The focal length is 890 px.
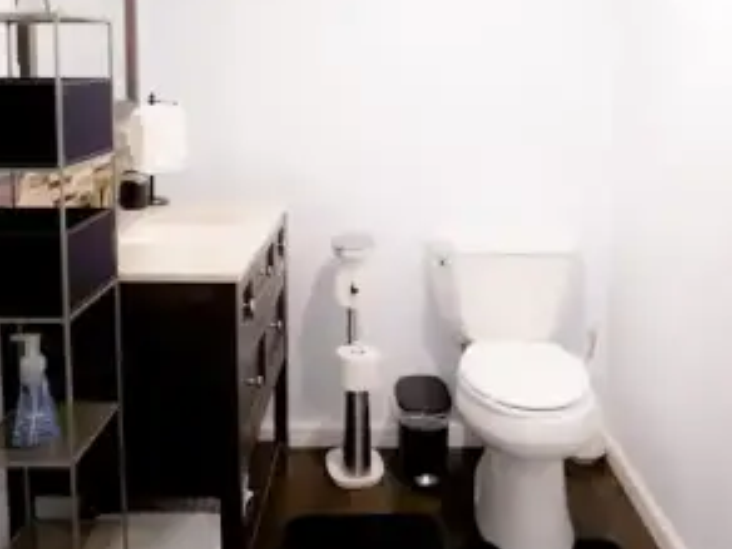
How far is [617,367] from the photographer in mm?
2987

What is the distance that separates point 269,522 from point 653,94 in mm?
1646

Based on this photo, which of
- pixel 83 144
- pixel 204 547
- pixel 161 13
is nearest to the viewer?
pixel 83 144

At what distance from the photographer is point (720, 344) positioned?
2.11 m

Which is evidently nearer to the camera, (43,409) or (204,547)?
(43,409)

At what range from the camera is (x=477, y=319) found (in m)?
2.81

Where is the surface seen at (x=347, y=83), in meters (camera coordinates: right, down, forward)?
(-0.06, -0.63, 2.87)

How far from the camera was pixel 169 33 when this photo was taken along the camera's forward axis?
2823mm

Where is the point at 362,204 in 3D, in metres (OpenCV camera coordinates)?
(-0.01, -0.24, 2.97)

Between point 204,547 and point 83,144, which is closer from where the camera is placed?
point 83,144

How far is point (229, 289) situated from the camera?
1904mm

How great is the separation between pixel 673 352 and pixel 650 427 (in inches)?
12.4

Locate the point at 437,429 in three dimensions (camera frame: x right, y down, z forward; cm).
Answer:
(22, 47, 286)

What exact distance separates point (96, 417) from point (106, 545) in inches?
15.0

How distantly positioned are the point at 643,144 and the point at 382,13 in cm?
92

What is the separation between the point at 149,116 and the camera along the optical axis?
2.43 m

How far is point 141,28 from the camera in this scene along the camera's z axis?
281 centimetres

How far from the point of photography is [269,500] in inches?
107

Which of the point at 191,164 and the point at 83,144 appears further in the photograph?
the point at 191,164

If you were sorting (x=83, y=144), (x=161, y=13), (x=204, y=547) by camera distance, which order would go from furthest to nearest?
1. (x=161, y=13)
2. (x=204, y=547)
3. (x=83, y=144)

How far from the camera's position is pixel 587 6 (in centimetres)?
283

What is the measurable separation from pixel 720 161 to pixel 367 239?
113 cm

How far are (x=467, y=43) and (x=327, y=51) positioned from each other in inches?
18.2
